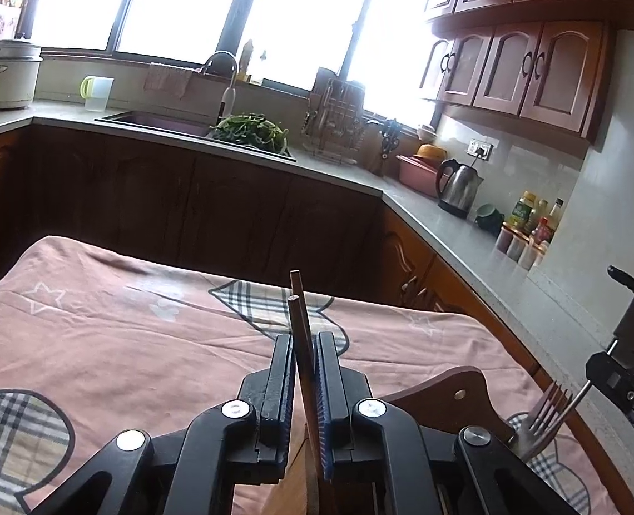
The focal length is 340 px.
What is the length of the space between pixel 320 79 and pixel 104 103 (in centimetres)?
102.6

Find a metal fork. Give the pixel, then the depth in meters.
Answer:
(546,418), 0.163 meters

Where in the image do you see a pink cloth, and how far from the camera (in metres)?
(104, 336), 0.309 metres

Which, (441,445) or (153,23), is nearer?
(441,445)

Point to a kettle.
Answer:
[457, 184]

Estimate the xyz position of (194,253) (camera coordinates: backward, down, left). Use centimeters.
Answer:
(-129.0, -1.4, 47.8)

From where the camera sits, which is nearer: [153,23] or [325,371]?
[325,371]

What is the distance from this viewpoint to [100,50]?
1.376 metres

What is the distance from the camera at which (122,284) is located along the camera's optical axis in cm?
39.5

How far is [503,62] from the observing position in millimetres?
1053

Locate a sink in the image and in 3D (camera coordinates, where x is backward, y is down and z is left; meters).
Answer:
(159, 118), at (-1.386, -0.648, 0.724)

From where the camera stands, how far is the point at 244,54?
145.2 cm

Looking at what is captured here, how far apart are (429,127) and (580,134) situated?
1.189 meters

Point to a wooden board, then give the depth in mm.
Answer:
(455, 389), 158 mm

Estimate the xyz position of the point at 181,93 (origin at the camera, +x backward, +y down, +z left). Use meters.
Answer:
(-1.443, -0.800, 0.654)

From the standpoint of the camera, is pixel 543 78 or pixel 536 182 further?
pixel 536 182

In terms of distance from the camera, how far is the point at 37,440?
0.175 metres

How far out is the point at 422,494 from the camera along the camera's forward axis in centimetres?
5.0

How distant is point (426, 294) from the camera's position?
0.921m

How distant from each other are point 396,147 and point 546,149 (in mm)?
794

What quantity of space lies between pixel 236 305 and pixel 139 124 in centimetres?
106.3

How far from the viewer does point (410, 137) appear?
176.4cm
